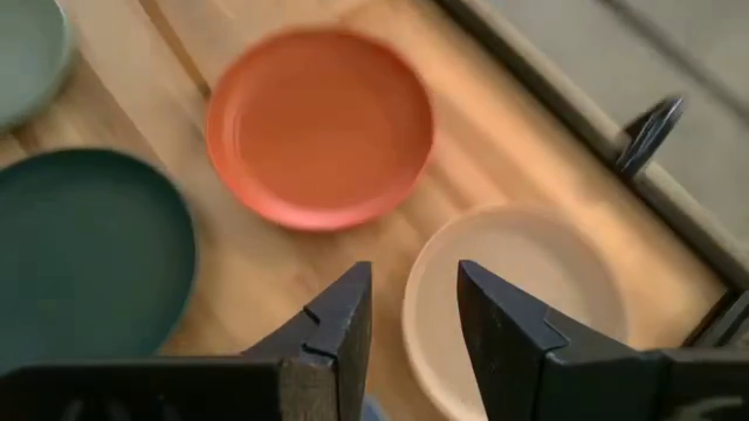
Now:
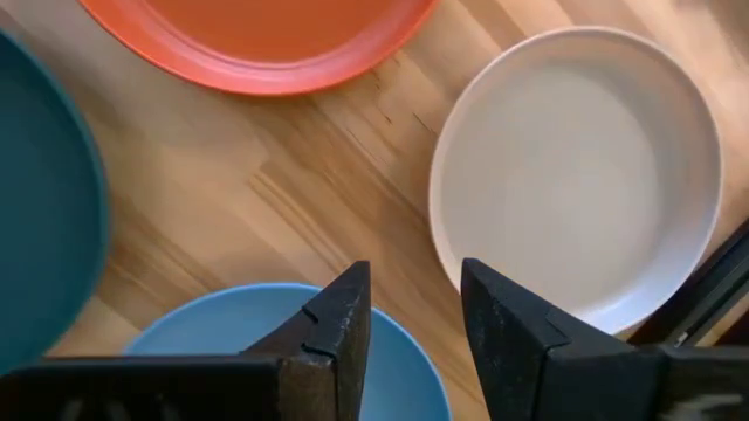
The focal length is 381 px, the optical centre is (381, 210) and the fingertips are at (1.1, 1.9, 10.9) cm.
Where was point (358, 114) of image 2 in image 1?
[362, 249]
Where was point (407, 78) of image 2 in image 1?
[397, 230]
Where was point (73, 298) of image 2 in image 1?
[149, 347]
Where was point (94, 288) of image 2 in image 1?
[163, 343]
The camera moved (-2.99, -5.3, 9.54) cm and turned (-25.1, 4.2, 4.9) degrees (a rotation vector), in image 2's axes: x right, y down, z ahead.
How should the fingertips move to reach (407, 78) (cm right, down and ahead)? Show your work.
Same point in image 1: (397, 230)
Lens distortion: small
Without the rotation = (397, 230) rotated by (25.1, -4.2, -4.9) degrees = (363, 55)
Disparity in x = 363 − 407 = -44 px
Pixels from centre = 363 − 381 = -18 px
Depth = (focal length × move right − pixels from centre × move ahead) / disparity = (381 × (-2.99) − (-18) × 9.54) / (-44) = (-1139.19 − (-171.72)) / (-44) = -967.47 / (-44) = 22.0 cm
Right of the camera = (x − centre x) × depth / focal length = (407 − 381) × 22.0 / 381 = 1.5 cm
Down from the camera = (y − centre y) × depth / focal length = (78 − 210) × 22.0 / 381 = -7.6 cm
Offset = (right, down, depth) − fingertips = (1.5, -7.6, 22.0) − (1.1, 1.9, 10.9) = (0.4, -9.5, 11.1) cm
Is that point where the fingertips would close? no
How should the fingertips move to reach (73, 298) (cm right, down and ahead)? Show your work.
Same point in image 1: (149, 347)
Lens distortion: small
Without the rotation = (149, 347) rotated by (25.1, -4.2, -4.9) degrees = (132, 197)
Disparity in y = 197 − 298 = -101 px
Pixels from centre = 197 − 210 = -13 px
Depth = (focal length × move down − pixels from centre × move ahead) / disparity = (381 × (-5.3) − (-13) × 9.54) / (-101) = (-2019.3 − (-124.02)) / (-101) = -1895.28 / (-101) = 18.8 cm
Right of the camera ≈ -15.4 cm
Down from the camera ≈ 4.4 cm
Offset = (right, down, depth) − fingertips = (-15.4, 4.4, 18.8) − (1.1, 1.9, 10.9) = (-16.5, 2.5, 7.9) cm
Is that point where the fingertips would close? no
